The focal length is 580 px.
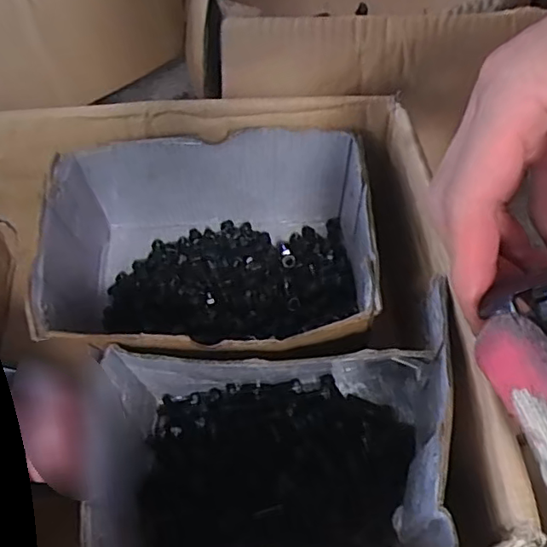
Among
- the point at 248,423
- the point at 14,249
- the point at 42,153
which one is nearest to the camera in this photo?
the point at 248,423

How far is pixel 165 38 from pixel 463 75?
0.322 m

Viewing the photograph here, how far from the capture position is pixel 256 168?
43.0 centimetres

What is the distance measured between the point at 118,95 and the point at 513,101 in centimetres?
50.2

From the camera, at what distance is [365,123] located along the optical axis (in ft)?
1.319

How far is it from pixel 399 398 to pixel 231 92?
0.267 metres

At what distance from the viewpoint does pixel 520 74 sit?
18.2cm

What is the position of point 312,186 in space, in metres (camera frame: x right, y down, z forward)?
(0.030, -0.067, 0.446)

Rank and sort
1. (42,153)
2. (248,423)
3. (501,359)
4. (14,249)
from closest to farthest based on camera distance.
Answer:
(501,359)
(248,423)
(42,153)
(14,249)

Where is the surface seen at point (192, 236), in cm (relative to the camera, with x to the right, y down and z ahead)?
(-6.5, -3.0, 46.4)

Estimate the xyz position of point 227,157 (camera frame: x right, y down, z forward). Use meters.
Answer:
(-0.033, -0.083, 0.414)

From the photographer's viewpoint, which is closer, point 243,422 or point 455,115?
point 243,422

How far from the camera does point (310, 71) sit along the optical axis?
0.456 metres

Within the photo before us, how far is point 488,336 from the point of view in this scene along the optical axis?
0.180m

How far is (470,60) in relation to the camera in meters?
0.438

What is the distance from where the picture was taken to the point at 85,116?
1.304 feet

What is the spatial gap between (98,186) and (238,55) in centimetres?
14.7

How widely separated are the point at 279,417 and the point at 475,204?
0.755ft

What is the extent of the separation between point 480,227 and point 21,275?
0.410m

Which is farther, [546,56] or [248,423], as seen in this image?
[248,423]

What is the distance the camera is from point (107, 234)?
1.527ft

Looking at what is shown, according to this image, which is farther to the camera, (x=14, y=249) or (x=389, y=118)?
(x=14, y=249)

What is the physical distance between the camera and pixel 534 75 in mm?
180
